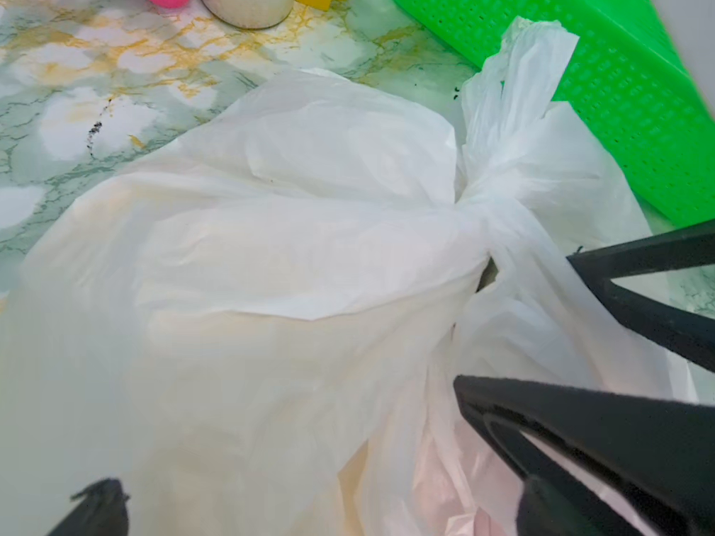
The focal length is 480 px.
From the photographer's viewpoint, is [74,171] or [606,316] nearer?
[606,316]

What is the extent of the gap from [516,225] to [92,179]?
20.7cm

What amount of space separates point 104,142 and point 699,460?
0.268 metres

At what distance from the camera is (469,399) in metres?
0.150

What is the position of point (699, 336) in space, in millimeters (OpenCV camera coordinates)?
(109, 20, 166)

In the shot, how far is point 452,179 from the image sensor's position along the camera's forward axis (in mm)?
183

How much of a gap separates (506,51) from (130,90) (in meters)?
0.204

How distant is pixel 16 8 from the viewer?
0.251 meters

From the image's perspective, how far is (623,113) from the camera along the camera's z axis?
0.303 m

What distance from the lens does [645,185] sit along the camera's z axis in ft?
1.123

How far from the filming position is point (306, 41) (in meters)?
0.310

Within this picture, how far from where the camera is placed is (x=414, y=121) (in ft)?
0.603

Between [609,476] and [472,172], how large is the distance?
0.384 feet

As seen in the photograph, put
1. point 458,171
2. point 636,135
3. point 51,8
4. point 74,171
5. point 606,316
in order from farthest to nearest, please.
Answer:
point 636,135 → point 51,8 → point 74,171 → point 458,171 → point 606,316

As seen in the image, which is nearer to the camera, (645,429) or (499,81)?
(645,429)

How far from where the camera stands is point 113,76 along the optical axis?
25.8 centimetres

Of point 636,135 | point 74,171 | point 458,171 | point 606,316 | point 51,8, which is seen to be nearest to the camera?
point 606,316

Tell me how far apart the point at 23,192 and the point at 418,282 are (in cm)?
20.3

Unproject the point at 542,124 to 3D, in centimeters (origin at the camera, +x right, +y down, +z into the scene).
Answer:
(7.6, -5.7, 20.4)

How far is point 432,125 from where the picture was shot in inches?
7.31

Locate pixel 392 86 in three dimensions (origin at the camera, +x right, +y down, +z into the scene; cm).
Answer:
(2.3, -11.7, 32.2)
